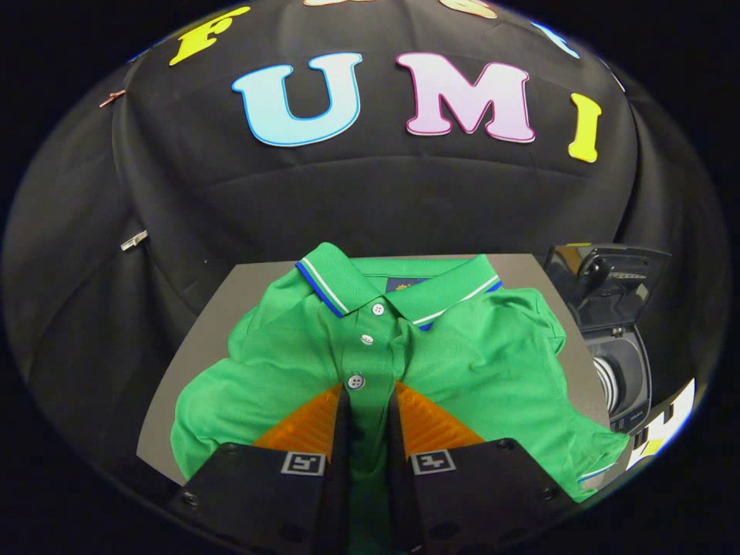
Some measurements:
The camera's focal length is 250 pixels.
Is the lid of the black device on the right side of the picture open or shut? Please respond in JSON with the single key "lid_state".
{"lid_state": "open"}
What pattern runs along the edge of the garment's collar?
White and blue stripes
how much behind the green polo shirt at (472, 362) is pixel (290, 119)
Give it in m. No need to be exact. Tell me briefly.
Approximately 0.33 metres.
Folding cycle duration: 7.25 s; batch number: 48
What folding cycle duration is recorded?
7.25 s
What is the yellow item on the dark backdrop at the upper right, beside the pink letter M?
It is a yellow letter I.
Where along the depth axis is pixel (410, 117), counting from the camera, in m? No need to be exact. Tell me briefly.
Roughly 0.49 metres from the viewpoint.
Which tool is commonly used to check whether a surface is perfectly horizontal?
A spirit level
